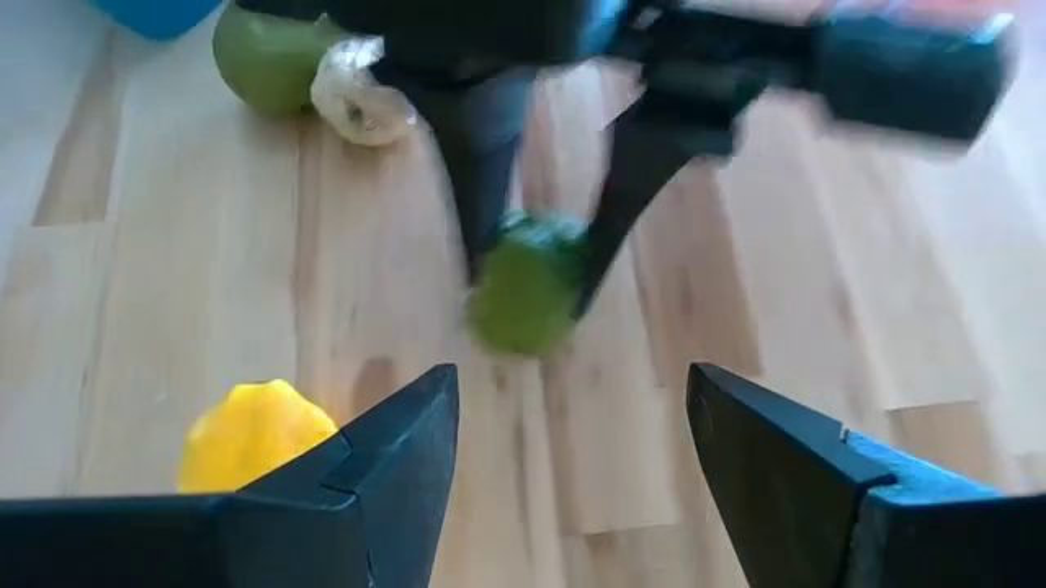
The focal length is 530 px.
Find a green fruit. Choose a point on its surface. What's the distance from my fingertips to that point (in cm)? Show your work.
Where the fingertips would meet: pixel (584, 386), depth: about 10.9 cm
Green fruit: pixel (525, 296), depth: about 16.7 cm
Forward = object depth - fingertip depth = 16.7 - 10.9 = 5.8 cm
Right of the fingertips: about -1.3 cm
Down from the fingertips: about -1.8 cm
Distance = sqrt(forward^2 + right^2 + down^2) = sqrt(5.8^2 + (-1.3)^2 + (-1.8)^2) = 6.2 cm
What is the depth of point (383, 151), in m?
0.24
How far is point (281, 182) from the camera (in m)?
0.23
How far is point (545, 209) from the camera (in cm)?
23.0
